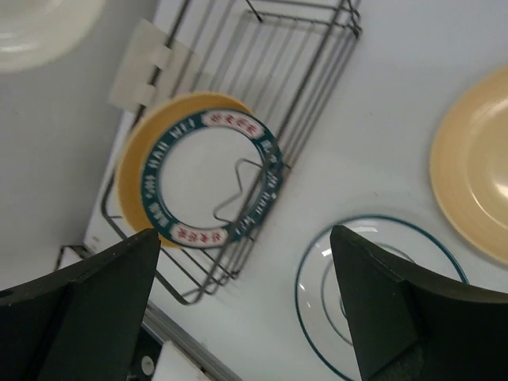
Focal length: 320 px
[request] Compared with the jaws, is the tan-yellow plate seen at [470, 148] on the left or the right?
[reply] Easy: right.
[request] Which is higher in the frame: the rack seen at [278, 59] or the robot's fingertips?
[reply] In the frame, the rack seen at [278, 59] appears higher than the robot's fingertips.
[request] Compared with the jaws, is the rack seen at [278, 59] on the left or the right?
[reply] Easy: right.
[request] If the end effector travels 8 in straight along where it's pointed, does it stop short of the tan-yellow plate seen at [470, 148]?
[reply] No
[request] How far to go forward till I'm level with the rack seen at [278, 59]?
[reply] 37.4 cm or so.
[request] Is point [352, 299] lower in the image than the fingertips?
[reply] Yes.
